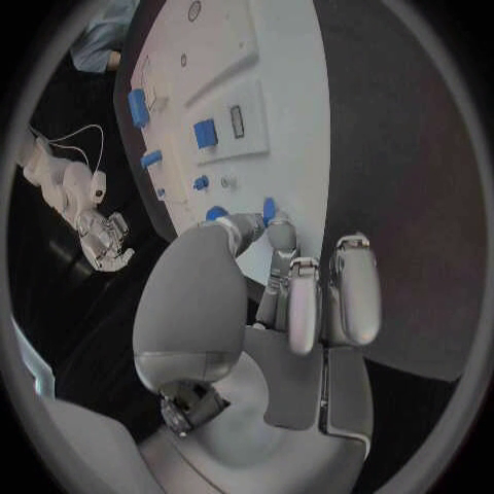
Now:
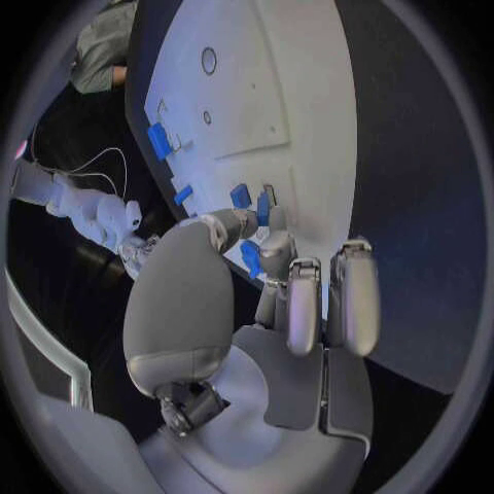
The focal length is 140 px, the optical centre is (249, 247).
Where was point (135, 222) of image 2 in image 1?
[98, 193]
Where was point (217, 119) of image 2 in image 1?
[192, 58]
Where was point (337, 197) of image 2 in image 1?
[309, 99]
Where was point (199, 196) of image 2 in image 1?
[166, 159]
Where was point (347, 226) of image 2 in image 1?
[326, 135]
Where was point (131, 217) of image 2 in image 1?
[95, 186]
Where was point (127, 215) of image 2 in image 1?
[91, 183]
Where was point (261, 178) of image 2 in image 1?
[228, 102]
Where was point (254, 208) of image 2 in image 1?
[220, 145]
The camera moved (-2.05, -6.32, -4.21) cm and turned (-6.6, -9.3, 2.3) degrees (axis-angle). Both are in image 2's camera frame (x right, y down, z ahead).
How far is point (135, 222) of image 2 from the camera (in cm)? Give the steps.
In image 1: (98, 193)
Lens distortion: too large to triangulate
Depth by eye ≈ 27.7 cm
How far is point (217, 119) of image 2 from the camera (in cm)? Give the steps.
In image 1: (192, 58)
Lens distortion: too large to triangulate
Depth by eye ≈ 12.0 cm
